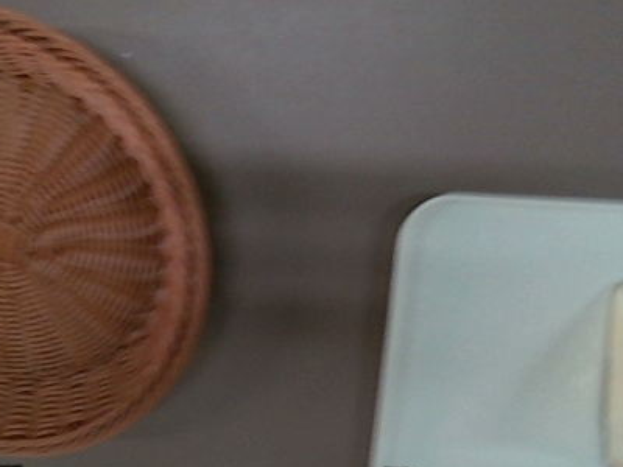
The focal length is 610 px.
Prompt: Range to the spot at (407, 168)?
[A] 402 millimetres [B] 207 millimetres
Response: A

Prompt: If you stretched a string from the spot at (432, 332) straight to the spot at (249, 459), how long would it be?
[A] 90 millimetres [B] 172 millimetres
Response: B

Prompt: In this picture, how far from the camera is the spot at (249, 459)?
[A] 456 millimetres [B] 973 millimetres [C] 2076 millimetres
Response: A

Prompt: How much distance separates the camera from the spot at (221, 133)?
[A] 102 millimetres [B] 395 millimetres [C] 776 millimetres [D] 201 millimetres
Response: B

